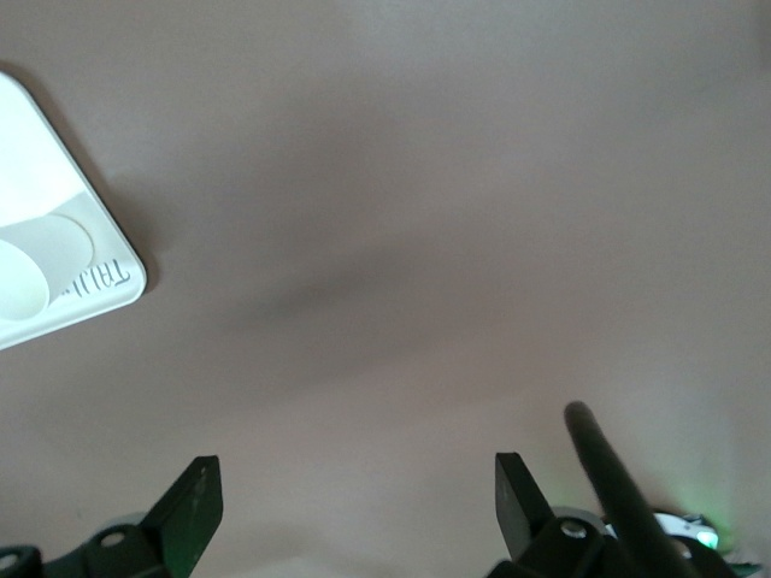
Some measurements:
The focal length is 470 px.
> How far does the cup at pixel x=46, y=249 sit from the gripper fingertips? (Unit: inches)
13.9 in.
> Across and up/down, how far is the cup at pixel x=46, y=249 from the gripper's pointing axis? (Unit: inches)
Left: 10.4 in; up: 2.7 in.
